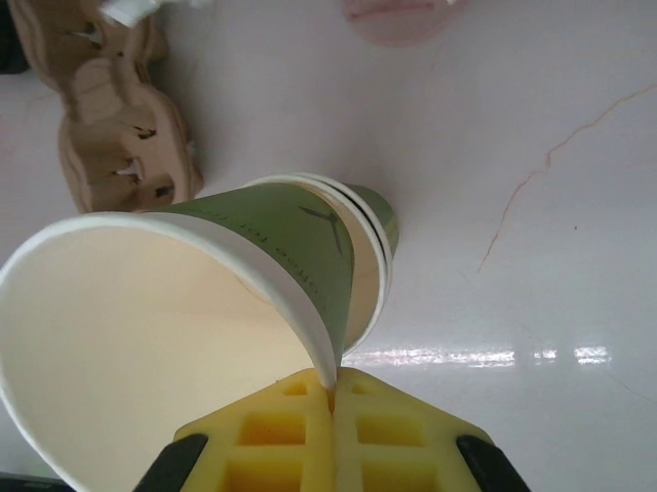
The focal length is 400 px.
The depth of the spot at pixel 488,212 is 27 cm.
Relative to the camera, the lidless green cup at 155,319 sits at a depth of 14 cm.
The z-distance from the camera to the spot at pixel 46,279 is 10 cm.
